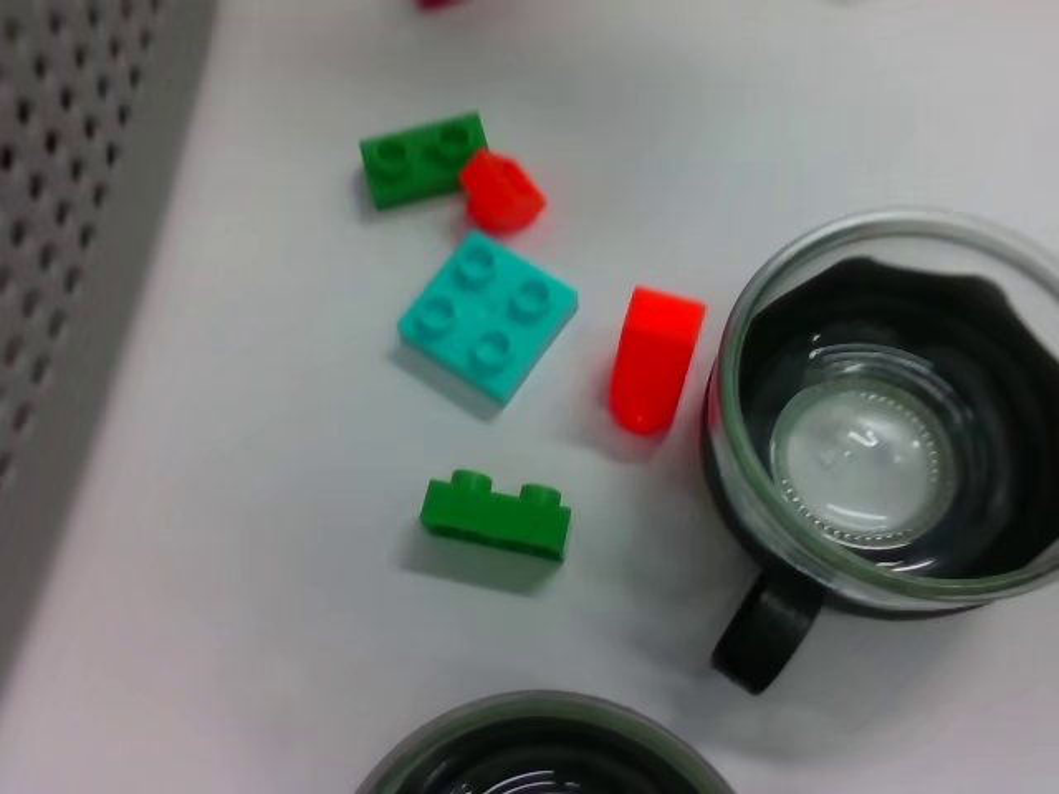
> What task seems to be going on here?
Possibly picking up or sorting toy blocks
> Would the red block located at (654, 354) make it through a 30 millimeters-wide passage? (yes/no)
yes
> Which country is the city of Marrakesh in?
Morocco
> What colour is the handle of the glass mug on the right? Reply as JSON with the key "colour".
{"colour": "black"}
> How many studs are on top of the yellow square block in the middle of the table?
The square block is turquoise, not yellow, and it has four studs on top.
